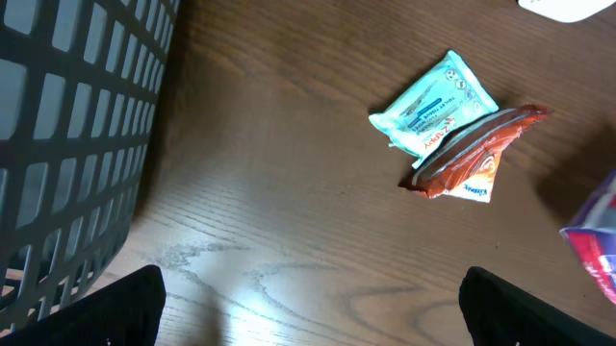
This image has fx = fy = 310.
Which is farther from the spot the photo was taken from, the spot at (444, 15) or the spot at (92, 146)?

the spot at (444, 15)

The spot at (370, 259) closer than 0.94 m to the lens? Answer yes or no.

yes

Need depth of the spot at (377, 143) from the camera.

roughly 0.36 m

What is the distance between the spot at (377, 143) and the spot at (241, 160), measured point to point?

roughly 0.16 m

Estimate depth: the spot at (296, 182).

roughly 0.35 m

Please tell me the depth of the spot at (241, 160) as seen from the camera.

roughly 0.34 m

From this vantage point, how far off is the spot at (512, 86)?

roughly 0.38 m

From the spot at (370, 259), how far is the spot at (444, 15)?

roughly 0.30 m

